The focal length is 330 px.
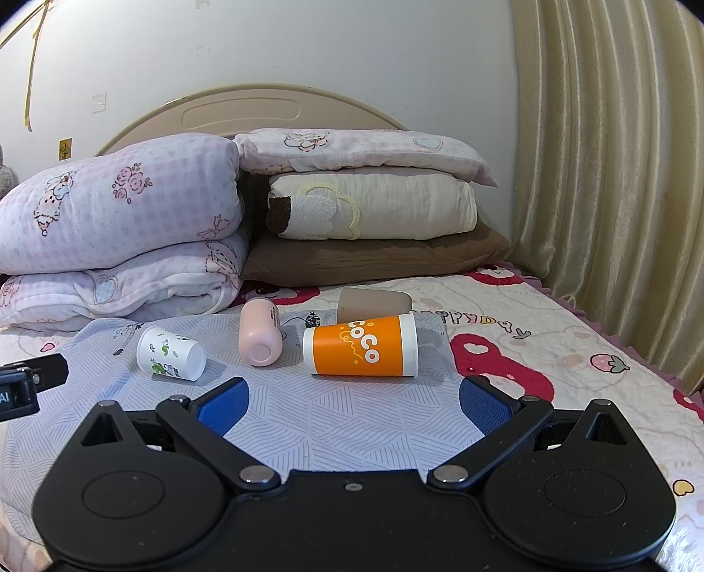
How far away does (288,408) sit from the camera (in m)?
0.35

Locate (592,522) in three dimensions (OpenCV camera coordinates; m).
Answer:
(0.041, 0.037, 0.036)

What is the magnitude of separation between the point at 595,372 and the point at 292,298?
602 mm

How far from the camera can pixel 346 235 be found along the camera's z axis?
2.314 feet

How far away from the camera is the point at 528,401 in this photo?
88mm

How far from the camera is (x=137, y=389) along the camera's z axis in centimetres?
36.1

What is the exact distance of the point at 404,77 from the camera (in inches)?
39.67

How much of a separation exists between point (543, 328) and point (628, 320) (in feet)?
1.12

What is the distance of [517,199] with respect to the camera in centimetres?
119.7

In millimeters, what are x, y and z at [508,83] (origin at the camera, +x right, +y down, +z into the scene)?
(667, -965, 1057)

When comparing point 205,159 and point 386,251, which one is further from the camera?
point 386,251

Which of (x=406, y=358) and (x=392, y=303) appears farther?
(x=392, y=303)

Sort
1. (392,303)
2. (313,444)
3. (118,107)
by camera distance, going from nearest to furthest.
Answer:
(313,444) → (392,303) → (118,107)

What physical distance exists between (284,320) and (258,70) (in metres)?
0.96

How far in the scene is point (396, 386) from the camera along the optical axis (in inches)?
15.63

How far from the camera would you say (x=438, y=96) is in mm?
1056

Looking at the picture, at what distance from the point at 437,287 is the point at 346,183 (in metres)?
0.31

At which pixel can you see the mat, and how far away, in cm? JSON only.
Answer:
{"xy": [352, 423], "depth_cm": 33.8}
